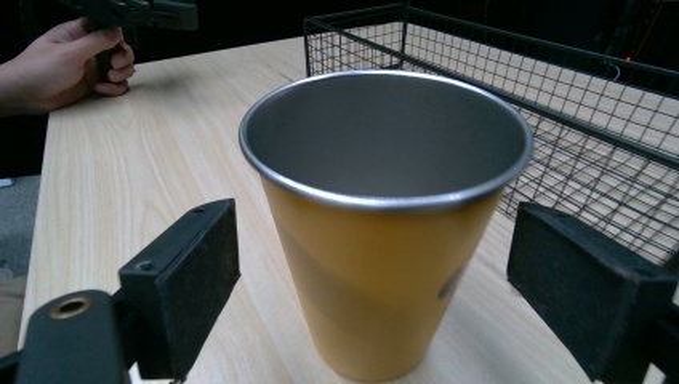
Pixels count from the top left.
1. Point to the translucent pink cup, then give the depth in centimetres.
No translucent pink cup visible
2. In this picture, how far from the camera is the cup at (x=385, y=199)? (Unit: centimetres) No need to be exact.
7
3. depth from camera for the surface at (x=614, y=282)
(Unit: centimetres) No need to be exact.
6
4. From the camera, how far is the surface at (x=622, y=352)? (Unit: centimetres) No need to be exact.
6
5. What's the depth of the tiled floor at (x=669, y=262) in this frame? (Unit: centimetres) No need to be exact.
No tiled floor visible
